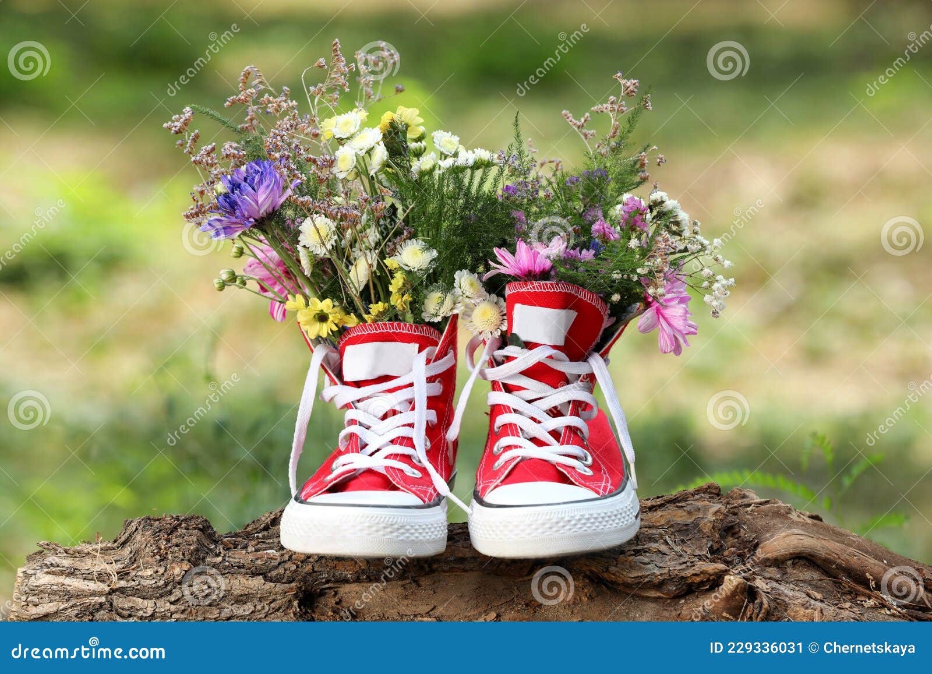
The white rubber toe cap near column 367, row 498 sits 32 inches from the camera.
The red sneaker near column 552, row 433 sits 34 inches from the camera.
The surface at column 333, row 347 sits 35 inches from the camera.
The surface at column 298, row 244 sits 34 inches from the camera.
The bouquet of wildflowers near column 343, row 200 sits 34 inches from the camera.
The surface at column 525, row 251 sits 33 inches from the camera.
